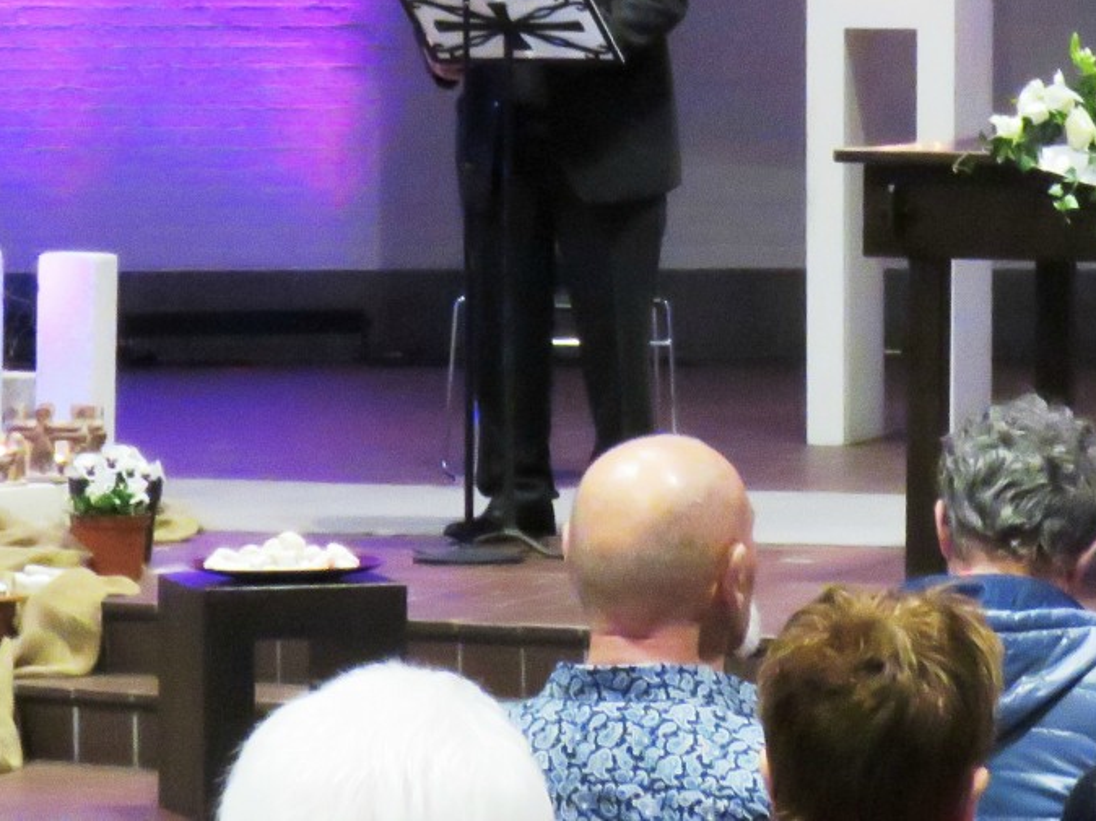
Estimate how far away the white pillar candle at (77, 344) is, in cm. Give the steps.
Edges: (111, 252), (108, 436)
Physical size ~ 33.5 cm
Size in pixels = sqrt((111 - 108)**2 + (436 - 252)**2) = 184 px
Focal length ~ 8370 px
Distance from the camera = focal length * physical size / size in pixels = 8370 * 33.5 / 184 = 1523.9 cm
